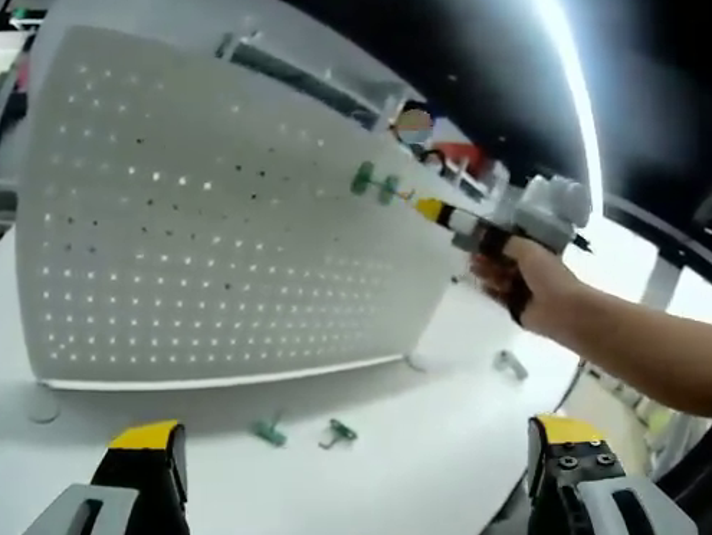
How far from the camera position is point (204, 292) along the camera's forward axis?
11.88 inches

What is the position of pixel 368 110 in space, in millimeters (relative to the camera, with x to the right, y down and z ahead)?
(121, -1463, 2572)

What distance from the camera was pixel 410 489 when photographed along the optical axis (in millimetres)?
310

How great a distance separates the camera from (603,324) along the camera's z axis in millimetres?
175

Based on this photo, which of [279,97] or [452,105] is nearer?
[279,97]

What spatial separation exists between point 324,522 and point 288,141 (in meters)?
0.394

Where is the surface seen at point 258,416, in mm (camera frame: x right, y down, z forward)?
(-126, 190, 345)

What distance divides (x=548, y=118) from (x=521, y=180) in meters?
2.144

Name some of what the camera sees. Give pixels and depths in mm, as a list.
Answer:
- hooks [383,187]: 398 mm
- white table [321,534]: 215 mm

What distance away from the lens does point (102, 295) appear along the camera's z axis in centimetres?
22.2

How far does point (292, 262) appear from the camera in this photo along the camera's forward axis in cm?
36.1

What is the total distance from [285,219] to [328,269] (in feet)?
0.335

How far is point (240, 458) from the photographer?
272mm

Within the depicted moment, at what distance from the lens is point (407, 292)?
0.551 metres

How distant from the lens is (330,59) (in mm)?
2558

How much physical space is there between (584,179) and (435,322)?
4.467 m

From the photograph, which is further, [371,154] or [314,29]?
[314,29]

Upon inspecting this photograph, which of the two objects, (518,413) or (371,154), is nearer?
(371,154)
